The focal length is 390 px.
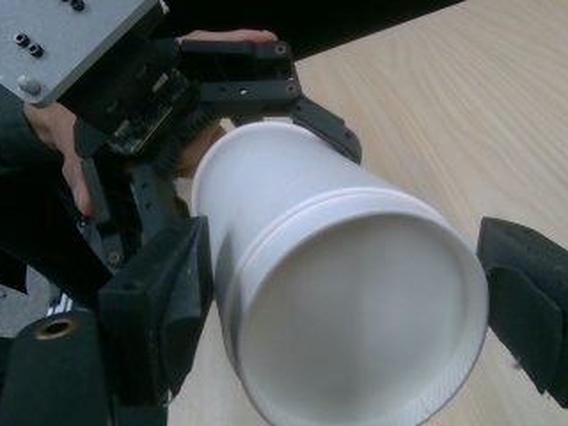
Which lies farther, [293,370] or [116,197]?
[116,197]

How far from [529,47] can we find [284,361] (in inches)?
15.30

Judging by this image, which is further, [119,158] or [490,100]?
[490,100]

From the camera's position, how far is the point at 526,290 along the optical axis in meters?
0.07

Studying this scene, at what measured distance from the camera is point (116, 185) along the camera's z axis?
186mm

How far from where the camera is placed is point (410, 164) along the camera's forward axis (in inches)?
11.85

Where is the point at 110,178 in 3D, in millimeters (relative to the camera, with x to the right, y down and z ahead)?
(-81, -16, 185)

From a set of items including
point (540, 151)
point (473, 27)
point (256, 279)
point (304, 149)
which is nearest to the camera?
point (256, 279)

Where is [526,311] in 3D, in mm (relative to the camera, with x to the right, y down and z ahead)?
(49, 20, 75)

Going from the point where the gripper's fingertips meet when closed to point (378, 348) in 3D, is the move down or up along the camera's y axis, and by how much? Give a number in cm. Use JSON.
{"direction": "down", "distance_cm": 2.3}

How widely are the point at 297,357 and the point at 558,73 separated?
35.5cm

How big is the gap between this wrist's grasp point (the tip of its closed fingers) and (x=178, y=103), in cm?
11.0

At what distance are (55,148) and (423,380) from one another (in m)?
0.25

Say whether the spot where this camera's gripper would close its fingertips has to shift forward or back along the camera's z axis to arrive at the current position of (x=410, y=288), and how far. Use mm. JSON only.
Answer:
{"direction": "back", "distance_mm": 32}

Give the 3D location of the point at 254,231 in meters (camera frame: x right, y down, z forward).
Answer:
(-0.006, 0.004, 0.080)

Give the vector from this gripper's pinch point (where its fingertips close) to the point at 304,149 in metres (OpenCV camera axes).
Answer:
(-0.009, -0.026, 0.008)

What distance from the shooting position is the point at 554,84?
0.995ft

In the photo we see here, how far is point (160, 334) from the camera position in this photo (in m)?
0.07

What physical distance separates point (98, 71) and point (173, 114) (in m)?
0.04

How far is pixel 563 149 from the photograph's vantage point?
0.869 feet

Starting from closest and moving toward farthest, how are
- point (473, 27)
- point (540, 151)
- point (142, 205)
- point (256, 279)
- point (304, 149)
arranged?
point (256, 279) → point (304, 149) → point (142, 205) → point (540, 151) → point (473, 27)

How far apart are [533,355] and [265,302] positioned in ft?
0.18

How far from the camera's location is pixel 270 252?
73 millimetres

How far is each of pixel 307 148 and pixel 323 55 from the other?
0.35m

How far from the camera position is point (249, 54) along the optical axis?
0.18m

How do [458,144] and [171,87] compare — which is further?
[458,144]

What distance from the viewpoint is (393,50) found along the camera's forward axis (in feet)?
1.30
